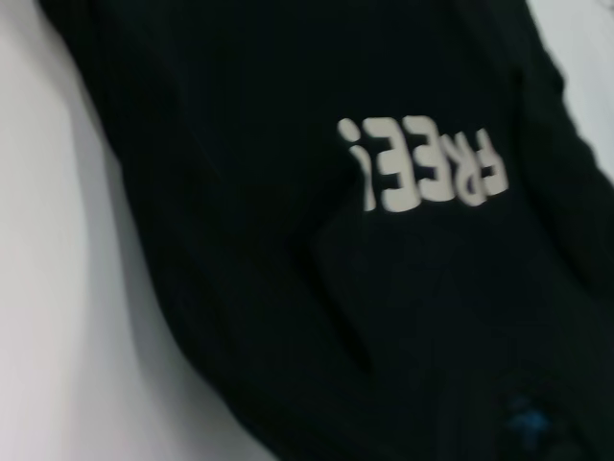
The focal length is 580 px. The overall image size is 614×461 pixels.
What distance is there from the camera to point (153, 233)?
0.22m

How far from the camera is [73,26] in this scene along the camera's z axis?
0.710 ft

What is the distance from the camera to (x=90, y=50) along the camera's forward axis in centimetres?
21.8

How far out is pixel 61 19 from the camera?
0.706 ft

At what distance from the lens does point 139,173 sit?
0.729ft
